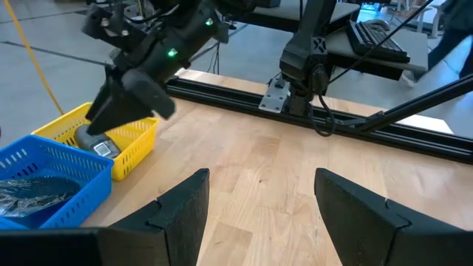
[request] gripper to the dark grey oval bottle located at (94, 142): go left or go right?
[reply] Left.
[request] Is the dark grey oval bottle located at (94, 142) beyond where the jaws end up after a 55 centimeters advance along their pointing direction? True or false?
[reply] False.
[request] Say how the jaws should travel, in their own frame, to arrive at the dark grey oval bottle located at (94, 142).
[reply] Left 23.5 centimeters, down 8.0 centimeters, forward 24.5 centimeters.
